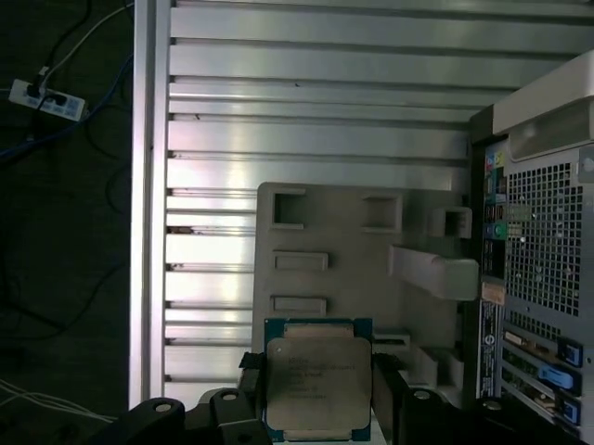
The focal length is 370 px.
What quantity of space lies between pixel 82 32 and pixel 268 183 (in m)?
1.197

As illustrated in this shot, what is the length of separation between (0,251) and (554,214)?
148.2cm

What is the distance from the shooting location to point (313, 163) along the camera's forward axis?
389 mm

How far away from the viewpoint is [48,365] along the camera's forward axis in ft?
3.977

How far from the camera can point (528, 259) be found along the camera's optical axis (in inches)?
12.08

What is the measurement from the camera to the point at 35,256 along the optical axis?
1191mm

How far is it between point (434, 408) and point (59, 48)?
148.9cm

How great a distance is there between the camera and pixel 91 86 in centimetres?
118.3

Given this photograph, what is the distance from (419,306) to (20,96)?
136.7 centimetres

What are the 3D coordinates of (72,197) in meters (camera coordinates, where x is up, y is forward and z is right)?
(0.095, 1.186, -0.731)

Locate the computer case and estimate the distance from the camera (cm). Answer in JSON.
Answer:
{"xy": [543, 233], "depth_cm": 29.3}

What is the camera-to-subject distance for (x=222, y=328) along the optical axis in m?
0.390

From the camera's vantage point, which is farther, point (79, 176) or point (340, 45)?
point (79, 176)

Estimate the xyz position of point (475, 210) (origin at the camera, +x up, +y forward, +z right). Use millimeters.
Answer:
(17, 378, 185)

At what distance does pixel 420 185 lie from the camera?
392 mm

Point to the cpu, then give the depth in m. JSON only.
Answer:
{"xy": [317, 380], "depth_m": 0.143}

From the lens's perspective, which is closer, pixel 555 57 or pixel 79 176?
pixel 555 57

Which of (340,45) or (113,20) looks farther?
(113,20)

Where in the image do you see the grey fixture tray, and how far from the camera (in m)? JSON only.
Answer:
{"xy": [353, 243], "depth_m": 0.385}

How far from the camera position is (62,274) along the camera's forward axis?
3.924ft
